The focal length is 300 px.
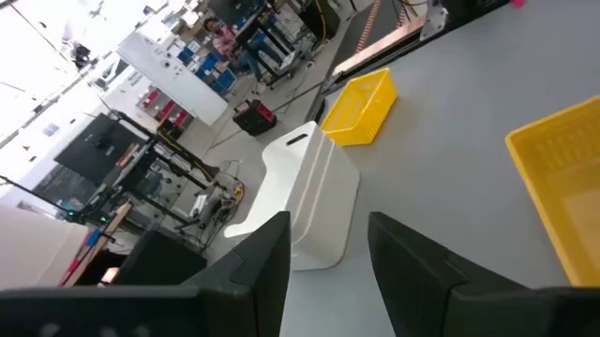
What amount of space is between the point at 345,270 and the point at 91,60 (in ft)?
17.742

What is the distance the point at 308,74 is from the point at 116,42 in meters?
3.047

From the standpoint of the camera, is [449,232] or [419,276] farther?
[449,232]

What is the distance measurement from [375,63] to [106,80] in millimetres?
5177

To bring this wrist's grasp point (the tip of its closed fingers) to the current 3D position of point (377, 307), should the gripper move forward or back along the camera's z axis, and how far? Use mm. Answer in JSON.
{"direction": "forward", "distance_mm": 237}

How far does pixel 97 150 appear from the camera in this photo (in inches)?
121.12

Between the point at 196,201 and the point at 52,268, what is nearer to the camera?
the point at 52,268

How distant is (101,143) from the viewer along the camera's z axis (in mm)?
3099

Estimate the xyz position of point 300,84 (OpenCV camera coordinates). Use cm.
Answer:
(-2.8, -111.7, 391.2)

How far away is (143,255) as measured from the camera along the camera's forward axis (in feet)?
6.835

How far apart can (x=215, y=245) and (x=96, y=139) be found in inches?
65.53

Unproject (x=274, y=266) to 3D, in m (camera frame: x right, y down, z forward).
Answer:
(-0.007, 0.023, 0.073)

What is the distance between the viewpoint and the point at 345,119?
0.635m

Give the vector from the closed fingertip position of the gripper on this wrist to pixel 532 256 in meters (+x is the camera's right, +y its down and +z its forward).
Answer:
(0.194, 0.057, 0.157)

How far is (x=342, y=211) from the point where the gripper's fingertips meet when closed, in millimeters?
357

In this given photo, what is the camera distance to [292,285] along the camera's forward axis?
0.473 metres

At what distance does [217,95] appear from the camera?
5.404m

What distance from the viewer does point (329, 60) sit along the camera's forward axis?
367.7cm

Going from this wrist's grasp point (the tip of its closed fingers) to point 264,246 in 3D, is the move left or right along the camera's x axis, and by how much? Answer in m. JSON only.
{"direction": "left", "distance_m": 0.020}

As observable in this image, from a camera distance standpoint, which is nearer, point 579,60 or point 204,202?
point 579,60

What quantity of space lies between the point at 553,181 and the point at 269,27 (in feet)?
14.811

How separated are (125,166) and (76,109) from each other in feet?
6.498

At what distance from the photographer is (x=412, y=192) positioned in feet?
1.350

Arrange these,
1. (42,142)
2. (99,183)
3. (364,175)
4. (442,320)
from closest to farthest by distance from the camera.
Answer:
1. (442,320)
2. (364,175)
3. (99,183)
4. (42,142)

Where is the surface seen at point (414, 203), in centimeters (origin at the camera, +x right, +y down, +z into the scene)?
(14.7, 4.2, 39.8)

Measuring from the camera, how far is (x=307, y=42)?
439.0cm

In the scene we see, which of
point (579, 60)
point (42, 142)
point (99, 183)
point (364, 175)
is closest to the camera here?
point (579, 60)
